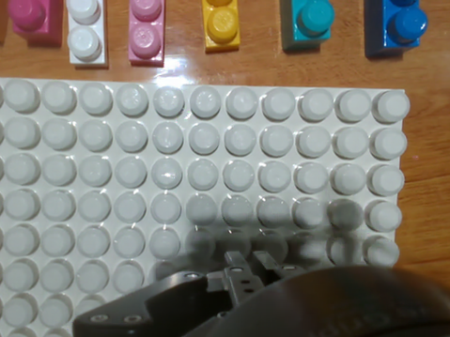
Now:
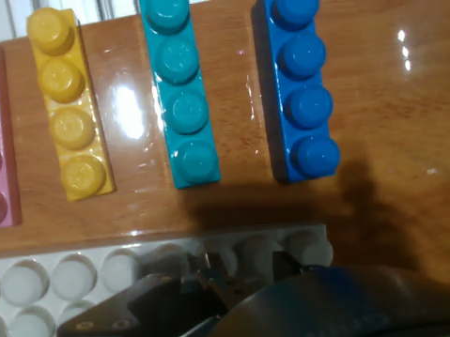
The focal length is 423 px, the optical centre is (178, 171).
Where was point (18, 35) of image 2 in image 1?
out of view
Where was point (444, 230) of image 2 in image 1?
out of view
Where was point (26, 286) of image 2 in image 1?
[173, 99]
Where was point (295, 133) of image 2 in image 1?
[393, 8]
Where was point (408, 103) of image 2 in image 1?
out of view
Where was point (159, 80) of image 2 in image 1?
out of view
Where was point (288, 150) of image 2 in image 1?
[387, 18]
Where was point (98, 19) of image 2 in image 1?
out of view
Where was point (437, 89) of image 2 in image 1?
out of view
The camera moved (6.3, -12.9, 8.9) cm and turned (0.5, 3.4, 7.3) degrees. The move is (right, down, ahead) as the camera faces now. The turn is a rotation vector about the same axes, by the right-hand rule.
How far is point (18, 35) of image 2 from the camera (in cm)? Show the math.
Match in image 1: out of view, so can't triangulate
Estimated depth ≈ 30.6 cm
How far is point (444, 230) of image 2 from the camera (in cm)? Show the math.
Match in image 1: out of view, so can't triangulate
Estimated depth ≈ 32.6 cm
